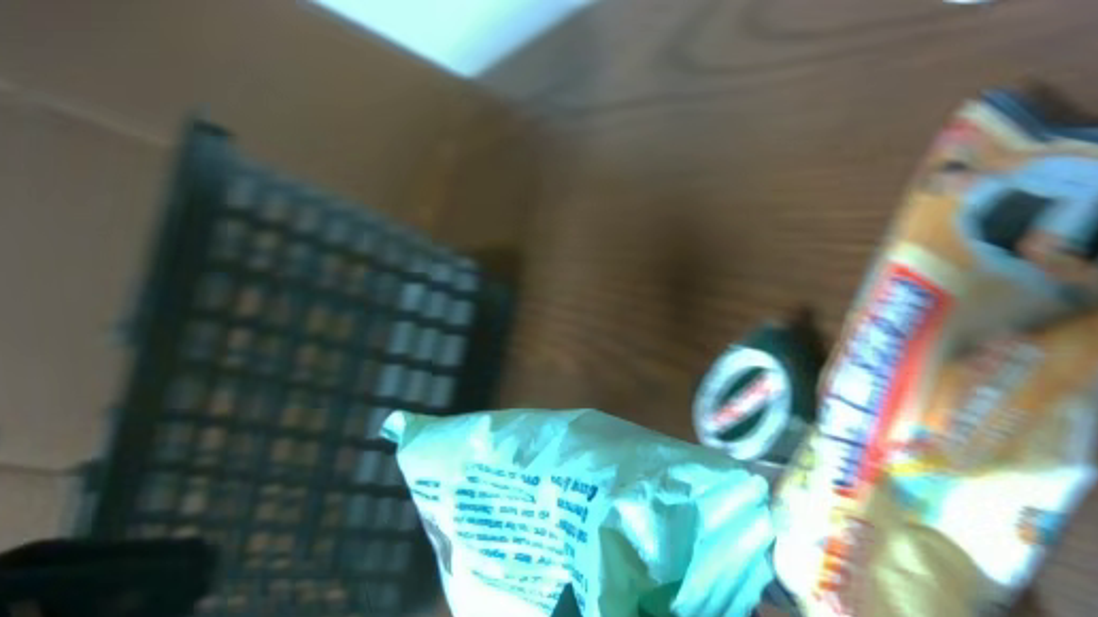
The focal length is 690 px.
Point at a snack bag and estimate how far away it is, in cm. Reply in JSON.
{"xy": [1073, 232], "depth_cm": 18.6}
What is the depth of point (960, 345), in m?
0.20
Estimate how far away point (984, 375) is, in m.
0.20
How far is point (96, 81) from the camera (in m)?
0.73
